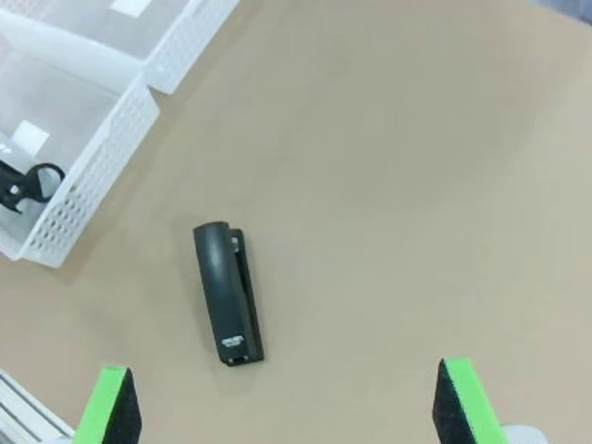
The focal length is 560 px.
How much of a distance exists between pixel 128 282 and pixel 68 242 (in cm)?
7.8

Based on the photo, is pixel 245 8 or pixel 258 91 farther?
pixel 245 8

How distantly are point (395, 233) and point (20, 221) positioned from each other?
1.268 feet

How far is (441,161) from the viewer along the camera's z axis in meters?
0.491

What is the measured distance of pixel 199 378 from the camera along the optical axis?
0.463 metres

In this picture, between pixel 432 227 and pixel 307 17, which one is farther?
pixel 307 17

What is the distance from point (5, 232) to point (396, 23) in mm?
451

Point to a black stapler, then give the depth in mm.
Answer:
(227, 293), 438 mm

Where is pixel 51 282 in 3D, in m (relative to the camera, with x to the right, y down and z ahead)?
(-0.243, 0.061, 0.519)

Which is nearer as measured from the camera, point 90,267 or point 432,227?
point 432,227

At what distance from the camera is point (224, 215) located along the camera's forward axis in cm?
51.0

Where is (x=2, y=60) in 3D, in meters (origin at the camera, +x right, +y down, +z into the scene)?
(-0.378, -0.208, 0.632)

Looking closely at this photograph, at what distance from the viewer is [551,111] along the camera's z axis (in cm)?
48.7

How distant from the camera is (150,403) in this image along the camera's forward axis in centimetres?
46.1

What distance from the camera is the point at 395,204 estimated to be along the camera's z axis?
0.485 m

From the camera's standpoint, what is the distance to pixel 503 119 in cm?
49.3

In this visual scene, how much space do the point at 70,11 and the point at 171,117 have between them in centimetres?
24.8

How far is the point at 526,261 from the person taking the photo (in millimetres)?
447
